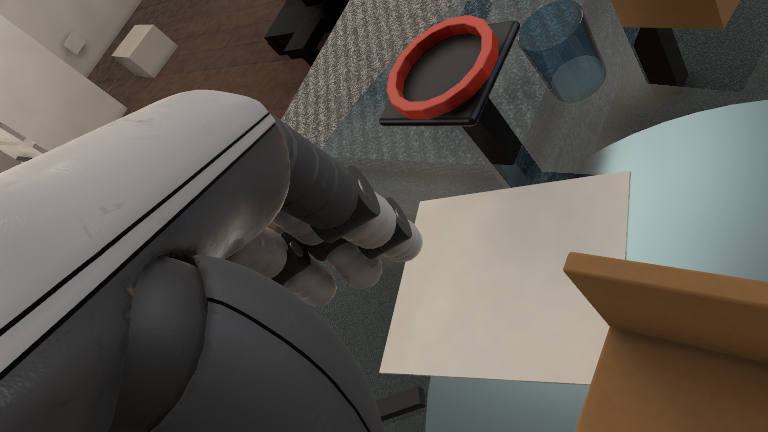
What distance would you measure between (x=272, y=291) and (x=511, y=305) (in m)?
0.44

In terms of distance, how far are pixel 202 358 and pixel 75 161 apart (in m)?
0.04

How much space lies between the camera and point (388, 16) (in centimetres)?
141.0

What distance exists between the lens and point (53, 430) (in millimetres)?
79

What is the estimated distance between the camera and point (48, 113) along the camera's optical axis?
3263 mm

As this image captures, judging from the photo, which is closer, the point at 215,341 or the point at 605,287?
the point at 215,341

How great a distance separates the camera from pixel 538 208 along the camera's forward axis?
56.7 centimetres

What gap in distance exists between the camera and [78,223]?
0.09 metres

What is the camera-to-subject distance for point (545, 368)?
483 mm

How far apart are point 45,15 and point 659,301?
15.687 feet

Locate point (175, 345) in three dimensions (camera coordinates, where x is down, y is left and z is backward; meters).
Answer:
(0.020, 0.033, -0.096)

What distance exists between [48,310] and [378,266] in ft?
0.69

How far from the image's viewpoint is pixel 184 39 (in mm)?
3606

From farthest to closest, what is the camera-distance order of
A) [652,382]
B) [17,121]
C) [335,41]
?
1. [17,121]
2. [335,41]
3. [652,382]

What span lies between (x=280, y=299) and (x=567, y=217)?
469 millimetres

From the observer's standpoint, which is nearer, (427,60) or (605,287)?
(605,287)

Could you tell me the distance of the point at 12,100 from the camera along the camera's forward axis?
313.7cm

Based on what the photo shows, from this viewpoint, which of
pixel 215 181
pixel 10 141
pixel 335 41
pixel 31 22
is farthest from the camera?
pixel 31 22

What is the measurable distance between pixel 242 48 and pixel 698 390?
3006 mm

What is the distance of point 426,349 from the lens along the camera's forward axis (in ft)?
1.83

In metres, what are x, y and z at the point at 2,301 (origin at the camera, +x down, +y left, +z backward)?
(0.011, 0.049, -0.079)

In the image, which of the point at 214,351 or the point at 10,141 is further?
the point at 10,141

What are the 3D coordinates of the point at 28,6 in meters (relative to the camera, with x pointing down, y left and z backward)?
(-1.398, 2.373, -4.082)
